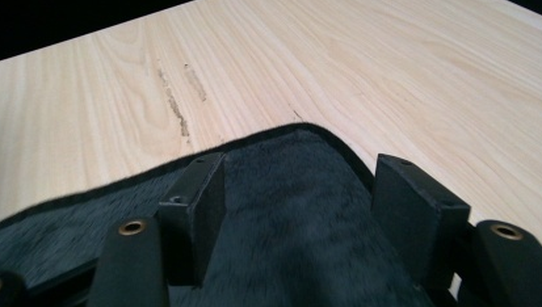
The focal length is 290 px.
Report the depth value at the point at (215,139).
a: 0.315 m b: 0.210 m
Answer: b: 0.210 m
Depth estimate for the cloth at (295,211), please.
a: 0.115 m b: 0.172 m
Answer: b: 0.172 m
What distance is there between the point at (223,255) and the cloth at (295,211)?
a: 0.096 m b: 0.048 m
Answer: b: 0.048 m
